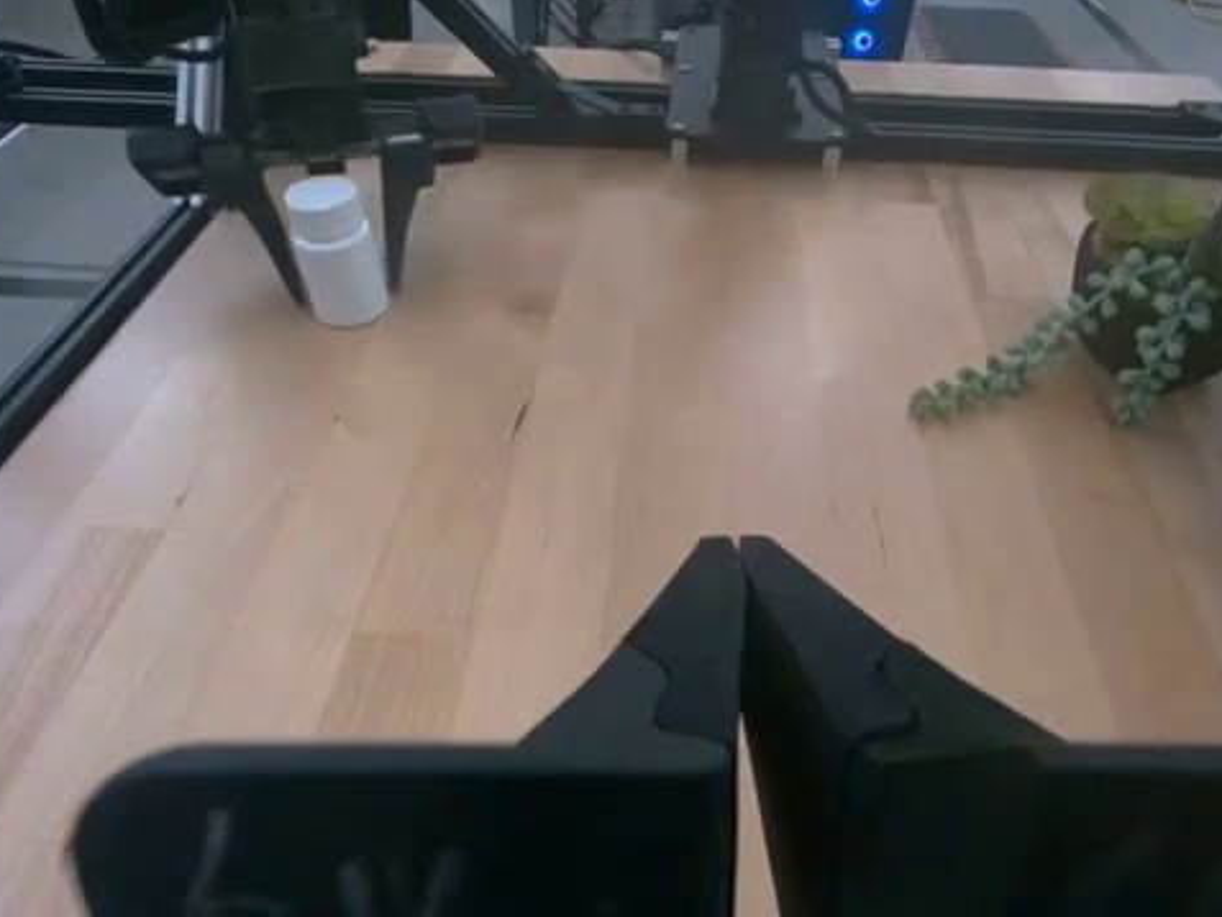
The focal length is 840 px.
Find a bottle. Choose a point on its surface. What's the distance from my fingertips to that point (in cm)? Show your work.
Where the fingertips would meet: at (739, 598), depth ≈ 10.9 cm
Bottle: at (336, 252), depth ≈ 41.8 cm
Forward = object depth - fingertip depth = 41.8 - 10.9 = 30.9 cm
Right of the fingertips ≈ -17.2 cm
Down from the fingertips ≈ -12.1 cm
Total distance = sqrt(forward^2 + right^2 + down^2) = sqrt(30.9^2 + (-17.2)^2 + (-12.1)^2) = 37.4 cm
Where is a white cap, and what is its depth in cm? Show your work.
Pixel: (326, 198)
Edges: (288, 210), (362, 210)
Apparent span = 362 - 288 = 74 px
Real span ≈ 3.5 cm
Distance = focal length * real span / apparent span = 840 * 3.5 / 74 = 39.7 cm
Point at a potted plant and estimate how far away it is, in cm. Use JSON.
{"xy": [1184, 298], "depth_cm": 36.7}
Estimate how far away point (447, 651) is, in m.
0.312
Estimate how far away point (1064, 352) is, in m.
0.425
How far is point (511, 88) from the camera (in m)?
0.585
